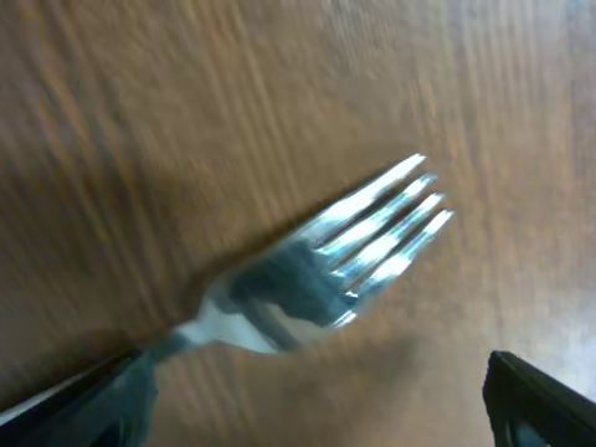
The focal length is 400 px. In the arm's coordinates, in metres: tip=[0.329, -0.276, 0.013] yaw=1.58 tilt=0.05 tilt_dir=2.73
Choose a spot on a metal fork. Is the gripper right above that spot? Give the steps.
Metal fork: at (318, 266)
Where the gripper would land: (312, 324)
Offset right in the picture ~ 0.002 m
Offset up in the picture ~ 0.018 m
Picture right, in the arm's axes = (cos(yaw), sin(yaw)) = (cos(1.58), sin(1.58)) = (-0.009, 1.000)
Picture up, in the arm's axes = (-sin(yaw), cos(yaw)) = (-1.000, -0.009)
Move = offset right * picture right + offset up * picture up = 0.002 * (-0.009, 1.000) + 0.018 * (-1.000, -0.009) = (-0.018, 0.002) m
New position = tip + move = (0.329, -0.276) + (-0.018, 0.002) = (0.311, -0.274) m
Length of the move = sqrt((-0.018)**2 + 0.002**2) = 0.018 m
Lined up (within 0.02 m)? 0.018 < 0.02, so yes
